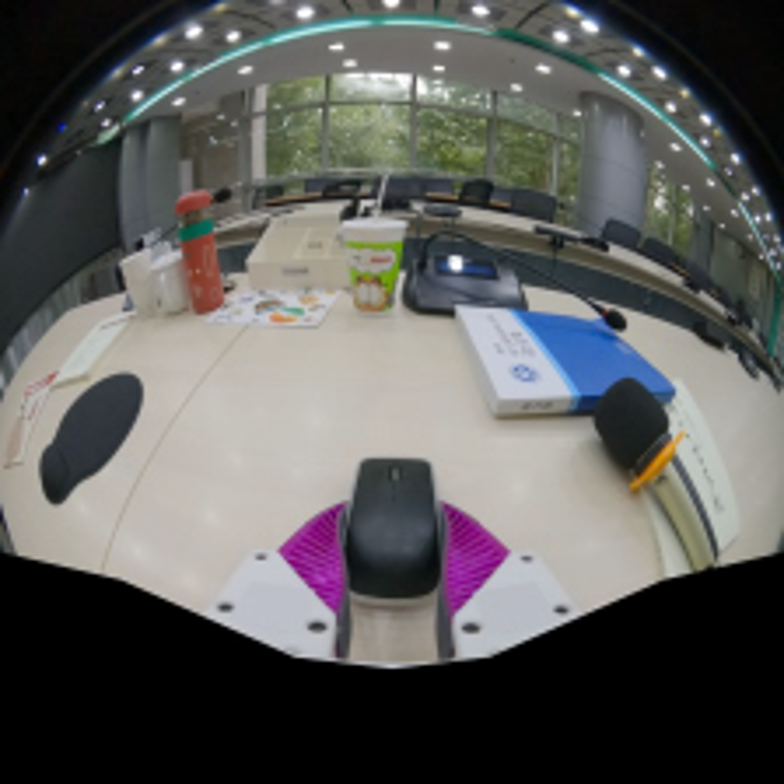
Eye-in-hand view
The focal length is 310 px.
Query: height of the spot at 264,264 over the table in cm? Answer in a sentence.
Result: It's 4.8 cm up.
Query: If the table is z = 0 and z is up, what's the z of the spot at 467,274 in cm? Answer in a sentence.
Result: Its height is 4.6 cm.
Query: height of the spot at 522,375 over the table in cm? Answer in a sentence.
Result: It's 2.5 cm up.
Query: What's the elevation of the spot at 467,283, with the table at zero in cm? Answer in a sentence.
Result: Its height is 3.7 cm.
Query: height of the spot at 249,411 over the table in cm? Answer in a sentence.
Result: It's 0.0 cm up.
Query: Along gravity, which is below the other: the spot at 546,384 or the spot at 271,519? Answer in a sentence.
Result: The spot at 271,519 is lower.
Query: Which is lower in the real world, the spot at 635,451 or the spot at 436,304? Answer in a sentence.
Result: It's the spot at 436,304.
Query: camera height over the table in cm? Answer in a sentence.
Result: It's 20.1 cm up.
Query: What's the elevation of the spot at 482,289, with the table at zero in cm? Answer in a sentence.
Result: It's 3.3 cm up.
